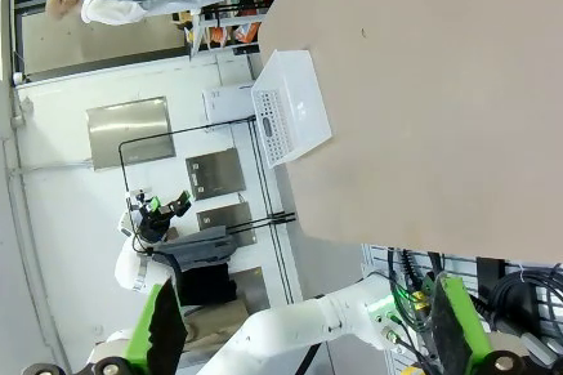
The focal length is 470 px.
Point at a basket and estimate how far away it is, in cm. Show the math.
Pixel: (291, 106)
Edges: (274, 53), (301, 155)
Apparent size = √((301 − 274)² + (155 − 53)²) = 106 px
Actual size ≈ 24.3 cm
Depth = focal length × actual size ÷ apparent size = 470 × 24.3 ÷ 106 = 107.7 cm
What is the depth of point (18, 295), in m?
3.150
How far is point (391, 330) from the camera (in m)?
1.038
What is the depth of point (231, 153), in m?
4.304
